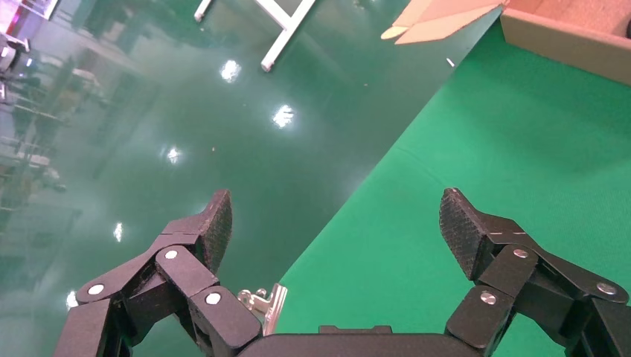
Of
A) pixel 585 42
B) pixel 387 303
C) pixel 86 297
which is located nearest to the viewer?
pixel 86 297

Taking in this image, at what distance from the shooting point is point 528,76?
313 millimetres

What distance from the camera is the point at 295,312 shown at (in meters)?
0.378

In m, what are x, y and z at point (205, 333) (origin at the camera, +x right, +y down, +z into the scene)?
(-0.029, 0.040, 0.085)

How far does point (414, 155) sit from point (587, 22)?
7.74 inches

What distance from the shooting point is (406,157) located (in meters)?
0.354

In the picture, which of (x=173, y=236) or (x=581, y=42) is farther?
(x=581, y=42)

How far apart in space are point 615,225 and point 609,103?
104 mm

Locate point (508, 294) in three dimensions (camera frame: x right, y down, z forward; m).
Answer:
(0.052, 0.030, 0.086)

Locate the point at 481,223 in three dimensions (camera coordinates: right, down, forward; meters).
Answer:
(0.063, 0.016, 0.123)

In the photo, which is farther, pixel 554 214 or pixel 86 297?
pixel 554 214

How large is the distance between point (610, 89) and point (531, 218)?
0.128 metres

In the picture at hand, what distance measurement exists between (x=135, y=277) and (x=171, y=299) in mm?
13

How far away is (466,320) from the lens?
3.04 inches

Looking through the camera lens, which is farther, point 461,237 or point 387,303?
point 387,303

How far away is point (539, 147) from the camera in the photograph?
29.7 centimetres

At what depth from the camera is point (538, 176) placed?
0.295 metres

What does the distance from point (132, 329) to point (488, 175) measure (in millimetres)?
316

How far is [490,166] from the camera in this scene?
0.315m

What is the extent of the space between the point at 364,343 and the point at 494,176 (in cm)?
29.4

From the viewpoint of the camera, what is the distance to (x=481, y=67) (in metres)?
0.337

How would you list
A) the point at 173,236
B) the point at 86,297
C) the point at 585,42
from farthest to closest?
1. the point at 585,42
2. the point at 173,236
3. the point at 86,297

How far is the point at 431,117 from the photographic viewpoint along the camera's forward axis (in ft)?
1.146
